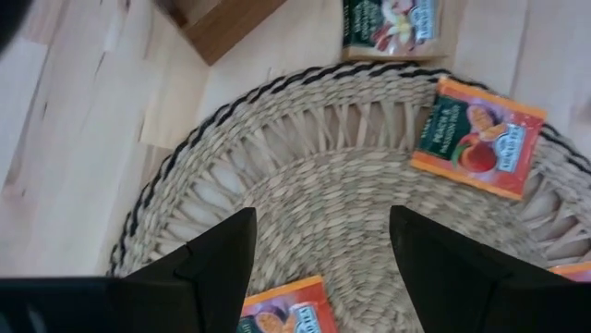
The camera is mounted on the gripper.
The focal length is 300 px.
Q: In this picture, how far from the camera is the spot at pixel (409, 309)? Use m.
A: Approx. 0.199 m.
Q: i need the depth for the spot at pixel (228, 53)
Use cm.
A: Approx. 22.5 cm.
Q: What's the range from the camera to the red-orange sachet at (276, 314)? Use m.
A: Approx. 0.198 m.
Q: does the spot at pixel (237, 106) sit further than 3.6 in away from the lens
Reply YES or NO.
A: YES.
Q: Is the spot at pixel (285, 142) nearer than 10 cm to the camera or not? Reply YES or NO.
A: NO.
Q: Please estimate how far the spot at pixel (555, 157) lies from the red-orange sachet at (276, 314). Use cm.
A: Approx. 21.8 cm.
